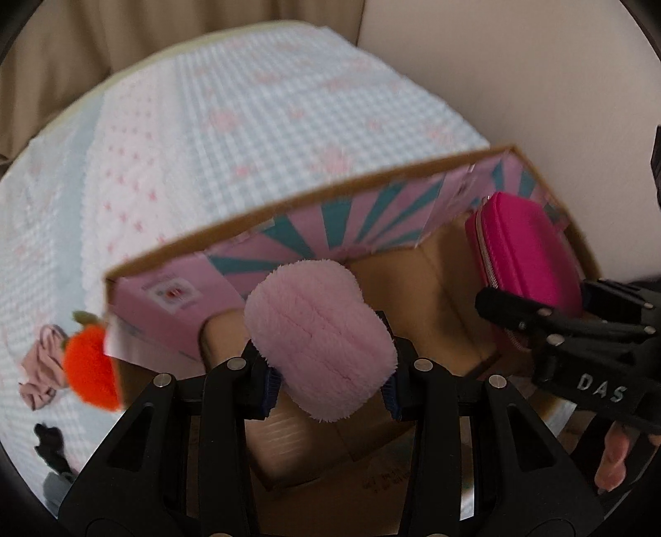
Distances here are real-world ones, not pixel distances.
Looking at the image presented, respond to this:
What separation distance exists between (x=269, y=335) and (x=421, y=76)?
2.252ft

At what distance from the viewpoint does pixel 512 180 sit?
17.9 centimetres

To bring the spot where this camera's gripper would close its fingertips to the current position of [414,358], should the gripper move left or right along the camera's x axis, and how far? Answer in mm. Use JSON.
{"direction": "right", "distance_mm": 30}

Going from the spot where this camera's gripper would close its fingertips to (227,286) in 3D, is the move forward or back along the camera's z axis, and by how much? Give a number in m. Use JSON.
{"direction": "forward", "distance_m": 0.022}

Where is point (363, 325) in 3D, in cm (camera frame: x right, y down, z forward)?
(1.0, 2.2, 7.5)

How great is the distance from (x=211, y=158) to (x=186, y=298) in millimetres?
178

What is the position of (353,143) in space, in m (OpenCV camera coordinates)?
(0.026, -0.127, 0.276)

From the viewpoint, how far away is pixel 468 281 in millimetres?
213

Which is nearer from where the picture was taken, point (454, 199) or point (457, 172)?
point (457, 172)

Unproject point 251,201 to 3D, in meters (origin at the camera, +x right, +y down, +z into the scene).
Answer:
(-0.077, -0.051, 0.236)

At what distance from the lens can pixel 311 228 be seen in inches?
5.78

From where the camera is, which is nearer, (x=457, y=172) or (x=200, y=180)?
(x=457, y=172)

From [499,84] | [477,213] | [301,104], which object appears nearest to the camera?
[477,213]

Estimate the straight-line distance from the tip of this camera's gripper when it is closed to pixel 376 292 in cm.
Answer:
8.4

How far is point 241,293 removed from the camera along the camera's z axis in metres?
0.168

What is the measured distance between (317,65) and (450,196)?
1.132 ft

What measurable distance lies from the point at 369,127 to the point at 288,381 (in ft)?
0.978

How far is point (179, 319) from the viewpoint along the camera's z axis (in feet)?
0.494

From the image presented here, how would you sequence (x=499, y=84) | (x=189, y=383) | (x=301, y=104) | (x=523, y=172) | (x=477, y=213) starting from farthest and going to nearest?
(x=499, y=84), (x=301, y=104), (x=523, y=172), (x=477, y=213), (x=189, y=383)

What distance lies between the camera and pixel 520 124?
13.78 inches

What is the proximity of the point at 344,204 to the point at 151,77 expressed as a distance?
1.708 feet

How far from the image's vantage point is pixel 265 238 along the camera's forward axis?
5.27 inches

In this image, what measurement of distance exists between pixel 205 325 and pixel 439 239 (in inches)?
8.70

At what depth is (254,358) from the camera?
8.2cm

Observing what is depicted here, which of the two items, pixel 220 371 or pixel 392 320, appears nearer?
pixel 220 371

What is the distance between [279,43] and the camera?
383 mm

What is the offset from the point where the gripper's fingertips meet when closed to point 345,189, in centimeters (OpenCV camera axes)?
(0.8, -6.9, 0.2)
